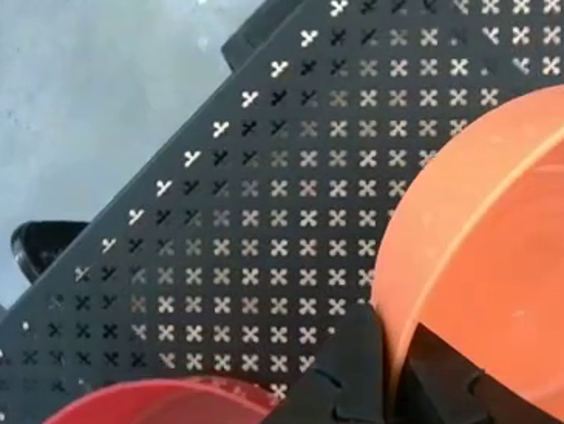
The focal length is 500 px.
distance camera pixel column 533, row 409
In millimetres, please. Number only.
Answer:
60
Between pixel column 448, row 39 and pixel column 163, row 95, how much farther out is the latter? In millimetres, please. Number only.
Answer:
1056
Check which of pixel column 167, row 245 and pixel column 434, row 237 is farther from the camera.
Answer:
pixel column 167, row 245
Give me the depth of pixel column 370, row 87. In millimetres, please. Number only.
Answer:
190
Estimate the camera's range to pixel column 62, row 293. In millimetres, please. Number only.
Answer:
209
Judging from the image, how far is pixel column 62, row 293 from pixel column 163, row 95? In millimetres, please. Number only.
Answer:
1092
